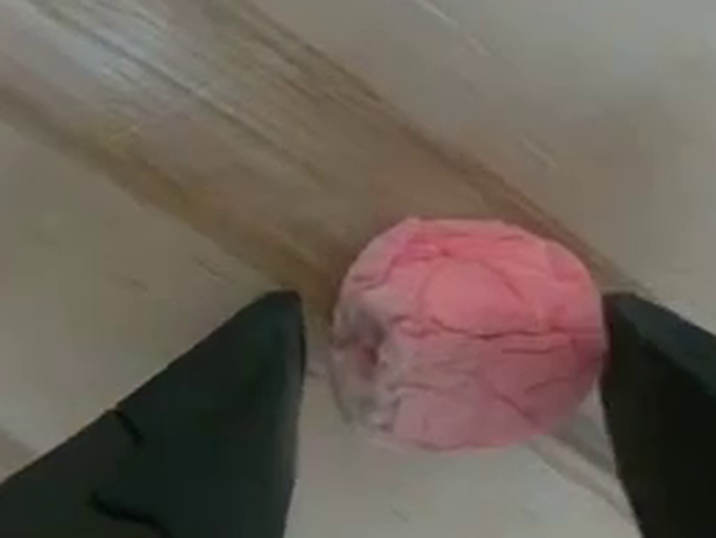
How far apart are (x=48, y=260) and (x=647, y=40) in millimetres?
76

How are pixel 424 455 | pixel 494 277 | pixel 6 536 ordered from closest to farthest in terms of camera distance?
pixel 6 536 < pixel 494 277 < pixel 424 455

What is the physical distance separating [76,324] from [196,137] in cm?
2.7

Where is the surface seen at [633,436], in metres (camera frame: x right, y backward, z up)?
(0.030, -0.100, -0.018)

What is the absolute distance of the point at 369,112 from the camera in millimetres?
106

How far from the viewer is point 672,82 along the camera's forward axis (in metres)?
0.11

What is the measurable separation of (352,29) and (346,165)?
0.02 meters

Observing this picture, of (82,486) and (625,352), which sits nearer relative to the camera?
(82,486)

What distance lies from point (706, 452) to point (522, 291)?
0.079ft

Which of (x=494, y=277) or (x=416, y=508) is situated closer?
(x=494, y=277)

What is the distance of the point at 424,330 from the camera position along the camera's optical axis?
9.5cm

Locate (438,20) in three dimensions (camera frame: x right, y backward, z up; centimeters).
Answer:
(0.9, -10.4, 2.9)

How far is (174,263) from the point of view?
0.358ft

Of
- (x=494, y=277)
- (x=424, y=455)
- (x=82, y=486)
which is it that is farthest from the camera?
(x=424, y=455)

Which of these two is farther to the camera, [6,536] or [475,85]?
[475,85]

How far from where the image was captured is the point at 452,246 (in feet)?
0.33

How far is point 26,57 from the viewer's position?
3.96 inches

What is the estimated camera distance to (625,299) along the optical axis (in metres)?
0.11

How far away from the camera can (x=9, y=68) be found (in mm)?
101

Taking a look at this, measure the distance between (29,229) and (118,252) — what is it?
0.034ft

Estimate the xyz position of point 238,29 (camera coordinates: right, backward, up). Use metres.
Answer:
(-0.014, -0.102, 0.027)

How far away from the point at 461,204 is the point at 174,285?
3.6 cm

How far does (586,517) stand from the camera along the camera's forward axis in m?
0.12
